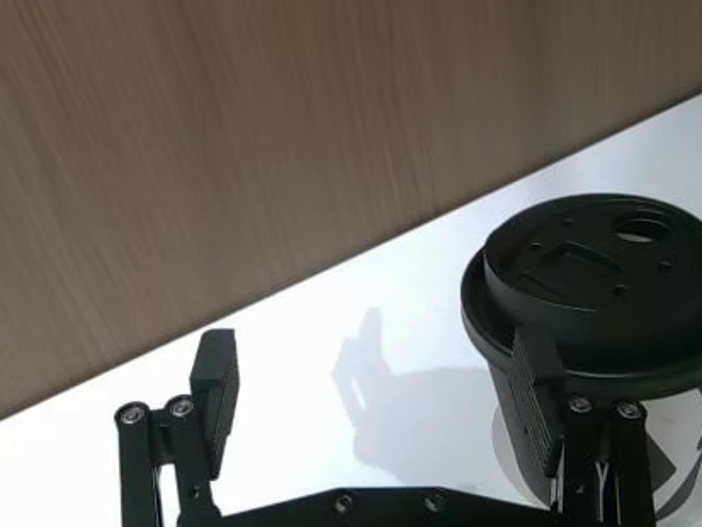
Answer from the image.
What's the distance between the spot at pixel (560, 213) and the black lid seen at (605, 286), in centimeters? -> 3.9 centimeters
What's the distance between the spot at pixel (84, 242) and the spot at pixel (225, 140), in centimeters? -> 9.1 centimeters
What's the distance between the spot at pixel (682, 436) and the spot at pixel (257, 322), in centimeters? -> 26.3 centimeters
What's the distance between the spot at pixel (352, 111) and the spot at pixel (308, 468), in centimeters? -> 19.2 centimeters
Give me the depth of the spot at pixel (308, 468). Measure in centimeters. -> 32.2 centimeters
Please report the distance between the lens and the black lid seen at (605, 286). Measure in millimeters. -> 189 millimeters
